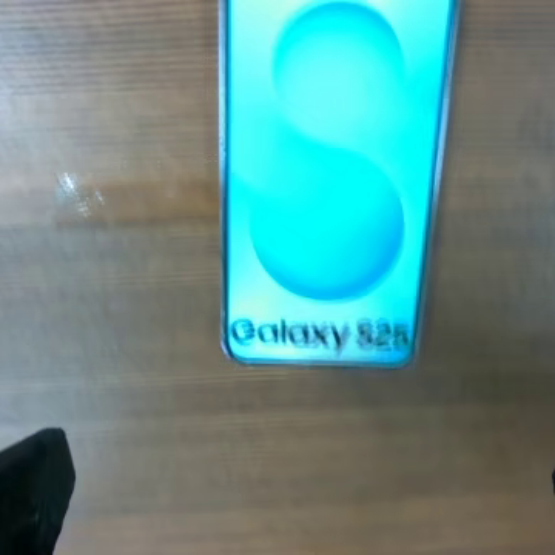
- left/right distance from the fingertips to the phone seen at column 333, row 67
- 0.5 centimeters right
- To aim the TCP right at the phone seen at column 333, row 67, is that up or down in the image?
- Up
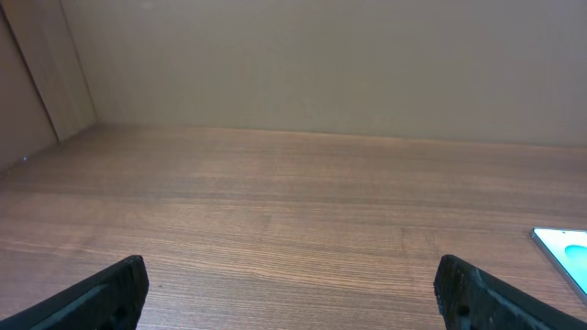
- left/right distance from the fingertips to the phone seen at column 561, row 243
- 31.0 centimeters right
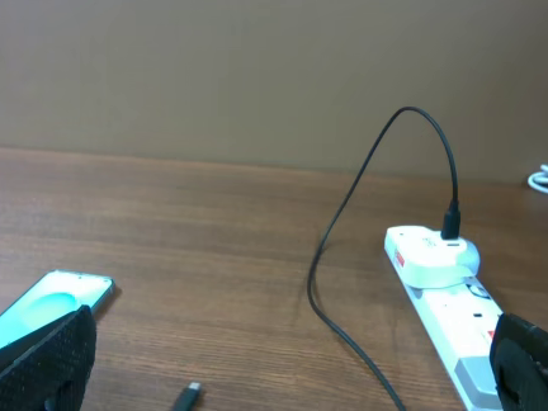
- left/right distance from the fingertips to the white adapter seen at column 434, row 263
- 11.9 centimeters right
